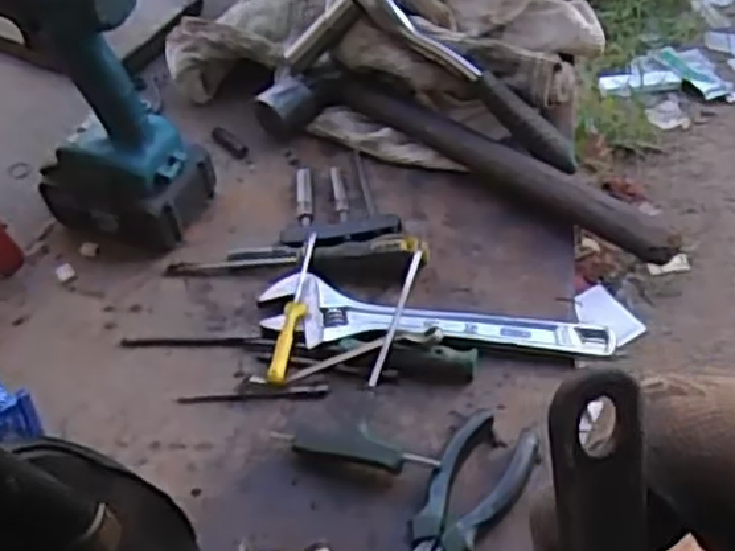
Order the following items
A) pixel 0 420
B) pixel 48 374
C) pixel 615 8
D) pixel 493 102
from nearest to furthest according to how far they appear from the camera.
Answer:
pixel 0 420
pixel 48 374
pixel 493 102
pixel 615 8

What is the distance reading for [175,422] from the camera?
60.6 centimetres

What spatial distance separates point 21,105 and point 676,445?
772 millimetres

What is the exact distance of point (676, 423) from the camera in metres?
0.23

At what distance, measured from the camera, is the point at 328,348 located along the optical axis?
2.036ft

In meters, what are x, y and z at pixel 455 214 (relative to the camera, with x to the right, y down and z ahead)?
(0.070, -0.048, 0.703)

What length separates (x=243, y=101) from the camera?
0.82m

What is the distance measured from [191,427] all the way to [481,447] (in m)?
0.19

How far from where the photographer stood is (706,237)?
5.718 feet

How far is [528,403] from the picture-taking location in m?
0.58

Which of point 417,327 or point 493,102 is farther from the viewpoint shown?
point 493,102

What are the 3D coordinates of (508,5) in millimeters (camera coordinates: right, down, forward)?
(129, -248, 799)

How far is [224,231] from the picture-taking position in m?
0.72

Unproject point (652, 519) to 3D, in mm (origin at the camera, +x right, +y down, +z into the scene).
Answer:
(73, 63, 229)

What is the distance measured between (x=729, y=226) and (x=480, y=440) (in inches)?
54.63

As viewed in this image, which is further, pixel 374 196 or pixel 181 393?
pixel 374 196

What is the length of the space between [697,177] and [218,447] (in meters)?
1.53

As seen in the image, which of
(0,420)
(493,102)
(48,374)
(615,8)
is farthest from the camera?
(615,8)

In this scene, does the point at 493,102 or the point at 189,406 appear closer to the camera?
the point at 189,406

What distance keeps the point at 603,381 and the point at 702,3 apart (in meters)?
2.38

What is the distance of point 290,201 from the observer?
744mm

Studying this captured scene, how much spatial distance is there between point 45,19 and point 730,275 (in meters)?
1.41

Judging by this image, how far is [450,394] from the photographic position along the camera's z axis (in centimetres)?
59.6
